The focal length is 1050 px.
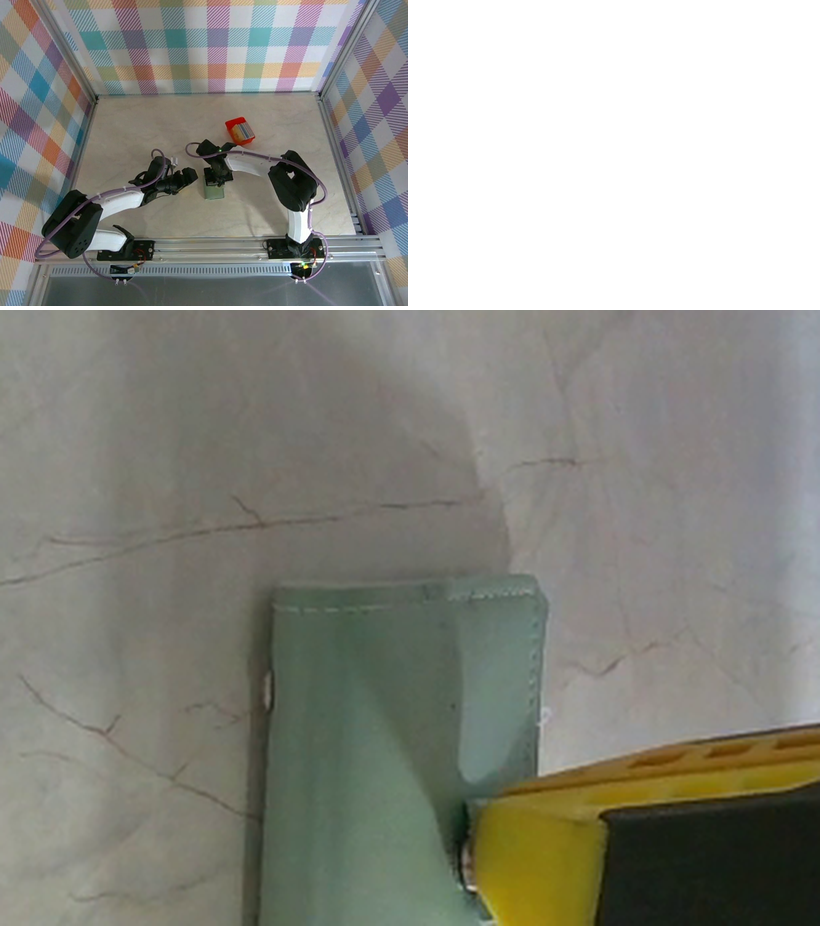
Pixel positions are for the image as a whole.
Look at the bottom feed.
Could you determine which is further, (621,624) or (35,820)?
(621,624)

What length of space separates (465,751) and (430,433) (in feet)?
0.184

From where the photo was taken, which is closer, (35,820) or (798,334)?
(35,820)

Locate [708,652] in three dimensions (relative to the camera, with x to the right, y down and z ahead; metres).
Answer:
(0.085, 0.010, 0.307)

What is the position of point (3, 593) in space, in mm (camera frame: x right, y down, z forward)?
(-49, -3, 121)

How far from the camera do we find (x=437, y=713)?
17.5 cm

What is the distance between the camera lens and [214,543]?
14.8cm

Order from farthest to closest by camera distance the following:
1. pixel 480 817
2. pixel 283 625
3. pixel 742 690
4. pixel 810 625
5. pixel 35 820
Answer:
pixel 810 625 → pixel 742 690 → pixel 480 817 → pixel 283 625 → pixel 35 820

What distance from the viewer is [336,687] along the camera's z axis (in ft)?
0.515

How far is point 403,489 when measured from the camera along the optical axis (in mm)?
183

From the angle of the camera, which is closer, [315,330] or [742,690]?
[315,330]

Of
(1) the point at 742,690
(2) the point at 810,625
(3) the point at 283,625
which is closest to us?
(3) the point at 283,625

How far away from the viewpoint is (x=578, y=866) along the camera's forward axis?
15.0 centimetres

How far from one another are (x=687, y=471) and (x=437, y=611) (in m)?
0.133

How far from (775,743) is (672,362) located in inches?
4.93

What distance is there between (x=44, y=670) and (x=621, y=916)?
8.5cm

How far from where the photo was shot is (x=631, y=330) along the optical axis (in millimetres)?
247

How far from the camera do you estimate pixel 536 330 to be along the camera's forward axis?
8.38 inches

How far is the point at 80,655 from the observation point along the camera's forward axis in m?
0.131

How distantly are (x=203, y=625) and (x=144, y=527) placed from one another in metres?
0.018

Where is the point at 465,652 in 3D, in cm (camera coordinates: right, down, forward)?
(0.9, 0.6, 18.0)

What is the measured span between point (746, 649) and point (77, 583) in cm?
25.0

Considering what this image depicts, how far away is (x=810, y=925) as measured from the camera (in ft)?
0.434
